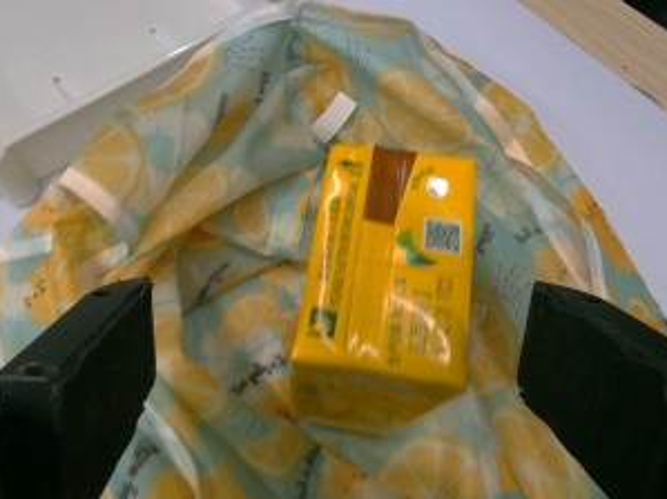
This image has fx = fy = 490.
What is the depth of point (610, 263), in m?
0.205
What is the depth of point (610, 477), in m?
0.075
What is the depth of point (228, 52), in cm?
19.6
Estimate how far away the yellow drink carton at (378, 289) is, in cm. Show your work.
Actual size ≈ 3.9 cm
Endpoints: (307, 282), (469, 300)
Size in pixels = √((469 − 307)² + (300 − 282)²) = 163 px
Depth = focal length × actual size / size in pixels = 490 × 3.9 / 163 = 11.7 cm
